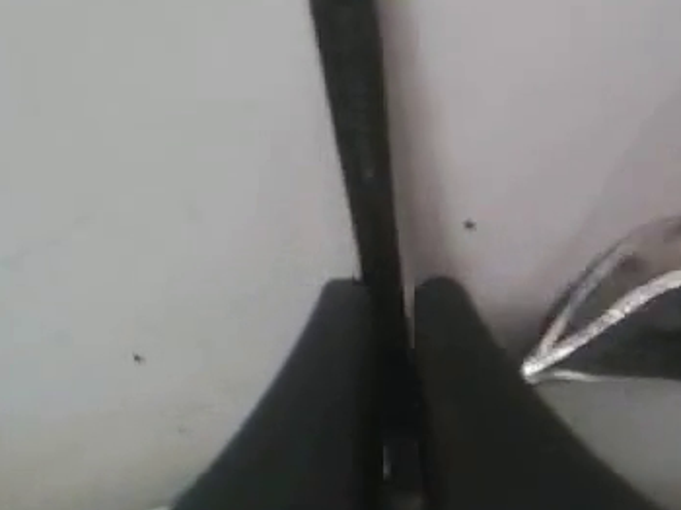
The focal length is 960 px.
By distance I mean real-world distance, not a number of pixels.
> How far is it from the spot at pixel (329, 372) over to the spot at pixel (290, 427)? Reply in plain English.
1.3 cm or so.
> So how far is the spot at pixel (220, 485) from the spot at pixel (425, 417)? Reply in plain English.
Straight line: 2.4 cm.
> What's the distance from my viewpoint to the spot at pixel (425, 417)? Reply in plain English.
Its depth is about 9.9 cm.
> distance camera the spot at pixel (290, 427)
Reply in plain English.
Its depth is about 9.5 cm.
